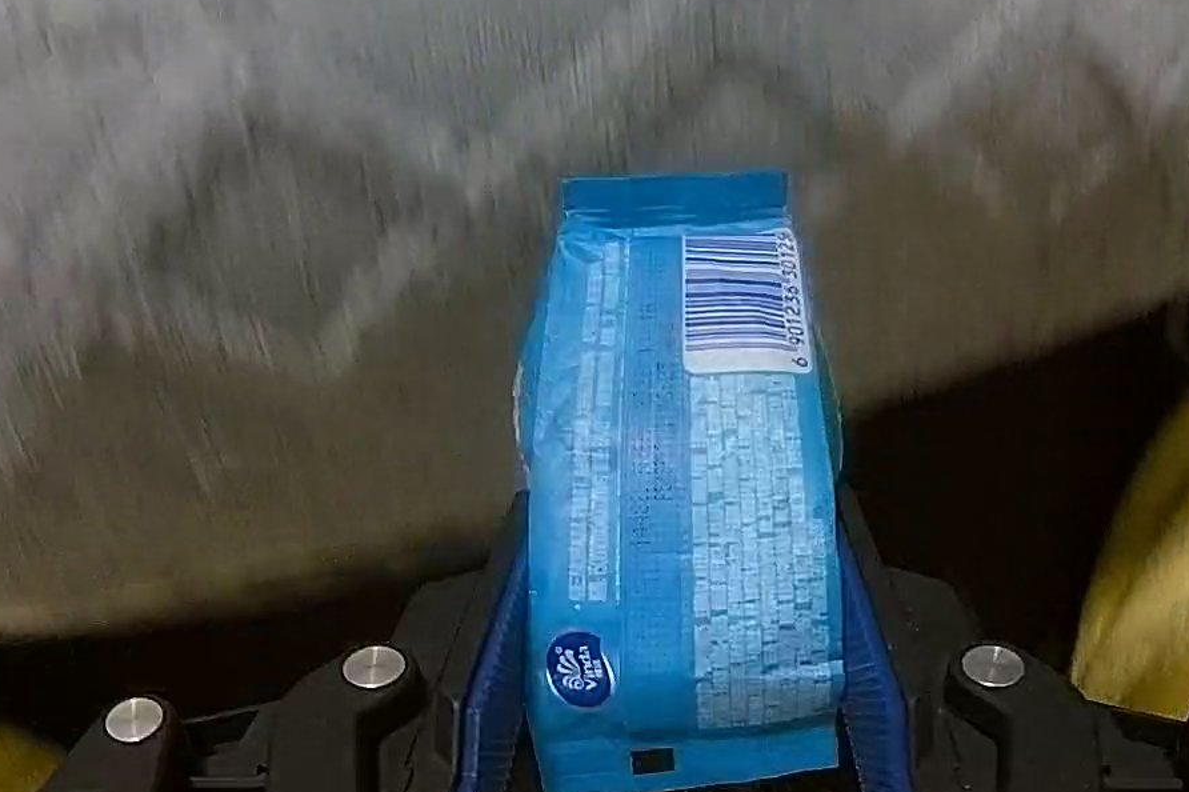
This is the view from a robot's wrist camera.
From the image, the width of the blue snack wrapper at (673, 400) is estimated at 4 cm.
